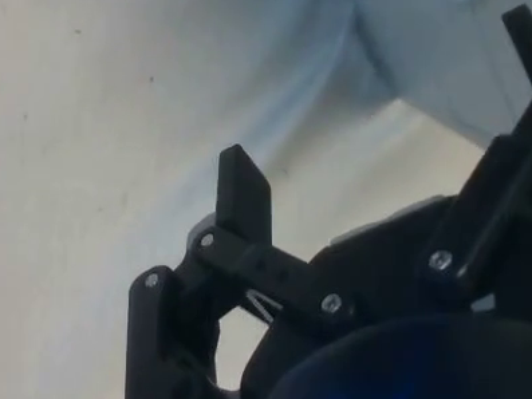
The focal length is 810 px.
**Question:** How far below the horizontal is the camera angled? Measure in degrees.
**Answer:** 60°

